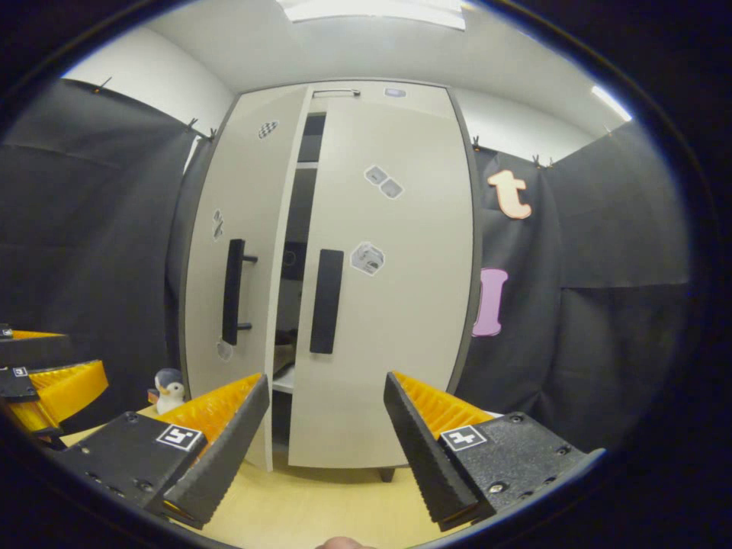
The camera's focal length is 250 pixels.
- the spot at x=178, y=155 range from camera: 721 millimetres.
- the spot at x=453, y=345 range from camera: 335 millimetres.
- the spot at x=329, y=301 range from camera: 278 millimetres.
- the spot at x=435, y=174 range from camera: 328 millimetres.
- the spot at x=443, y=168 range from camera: 332 millimetres.
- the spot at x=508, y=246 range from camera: 902 millimetres.
